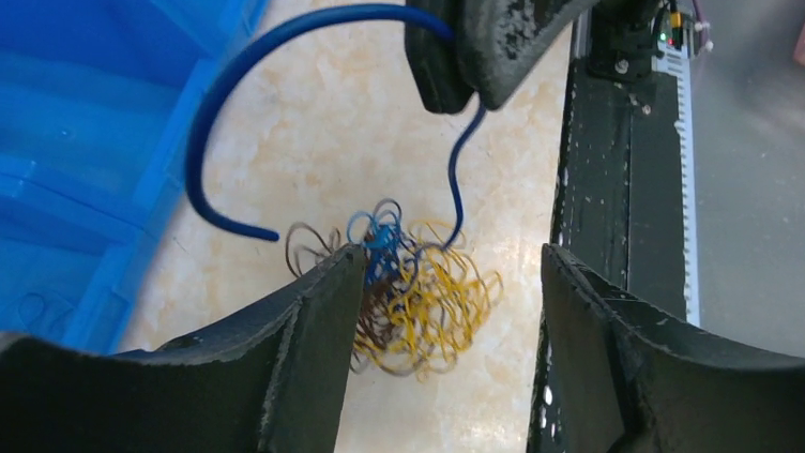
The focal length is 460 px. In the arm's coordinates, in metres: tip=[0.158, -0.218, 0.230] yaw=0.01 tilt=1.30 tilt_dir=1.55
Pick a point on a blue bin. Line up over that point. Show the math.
Blue bin: at (126, 14)
Going straight down, the gripper lands at: (450, 256)
Gap right in the picture: about -0.219 m
Gap up in the picture: about 0.206 m
Picture right, in the arm's axes = (cos(yaw), sin(yaw)) = (cos(0.01), sin(0.01)) = (1.000, 0.010)
Picture up, in the arm's axes = (-sin(yaw), cos(yaw)) = (-0.010, 1.000)
Move = gap right * picture right + gap up * picture up = -0.219 * (1.000, 0.010) + 0.206 * (-0.010, 1.000) = (-0.221, 0.204) m
Goal = tip + move = (0.158, -0.218) + (-0.221, 0.204) = (-0.063, -0.014) m
Length of the move = sqrt((-0.221)^2 + 0.204^2) = 0.301 m
Lined up already (within 0.02 m)? 0.301 >= 0.02, so no
